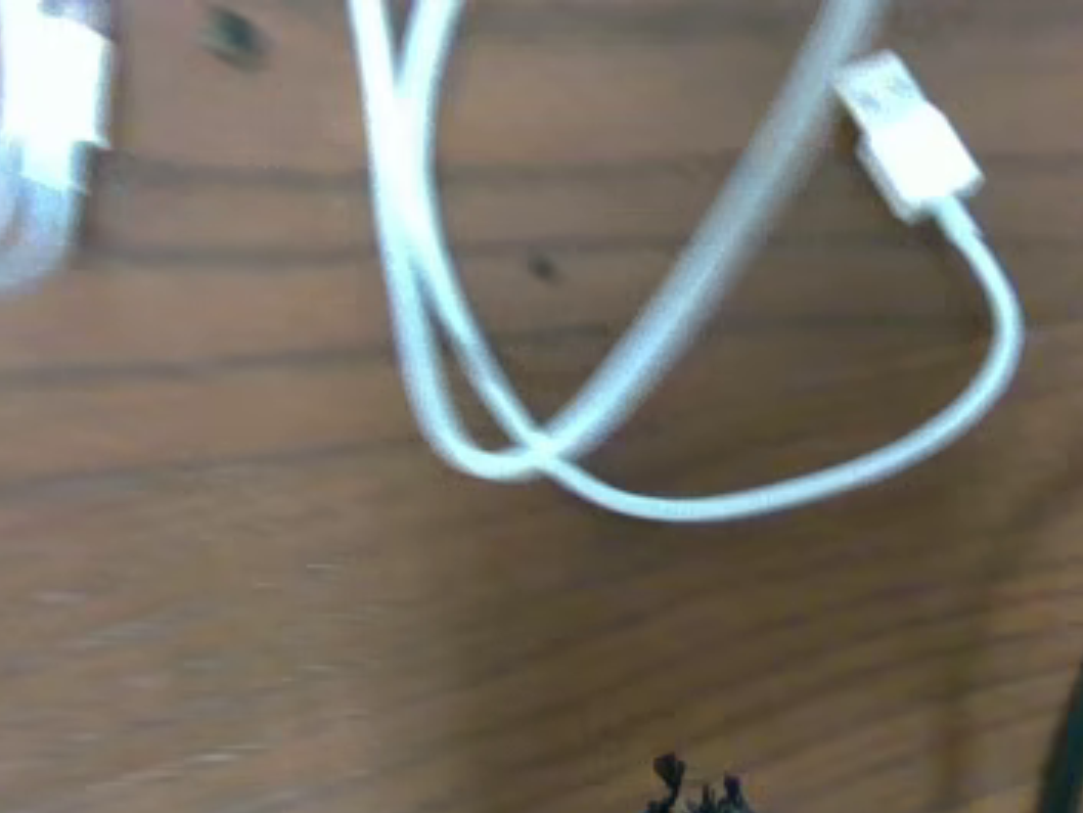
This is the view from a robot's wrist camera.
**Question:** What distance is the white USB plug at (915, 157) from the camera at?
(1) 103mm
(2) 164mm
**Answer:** 2

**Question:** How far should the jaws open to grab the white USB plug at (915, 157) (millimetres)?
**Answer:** 15mm.

